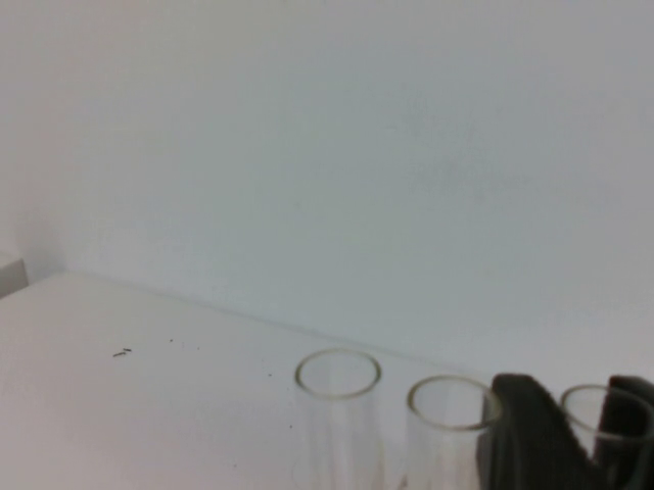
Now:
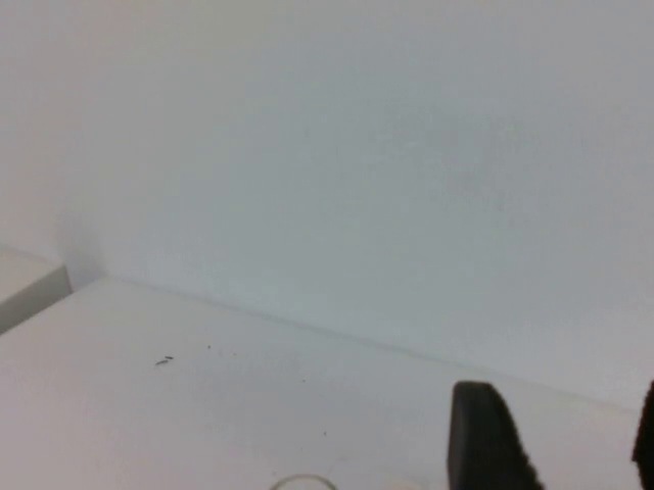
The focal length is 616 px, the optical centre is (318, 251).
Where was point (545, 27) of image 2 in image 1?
out of view
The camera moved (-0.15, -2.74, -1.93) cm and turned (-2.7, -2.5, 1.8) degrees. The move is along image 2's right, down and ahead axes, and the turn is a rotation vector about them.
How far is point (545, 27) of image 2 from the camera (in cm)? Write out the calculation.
In image 1: out of view, so can't triangulate
Estimated depth ≈ 34.9 cm
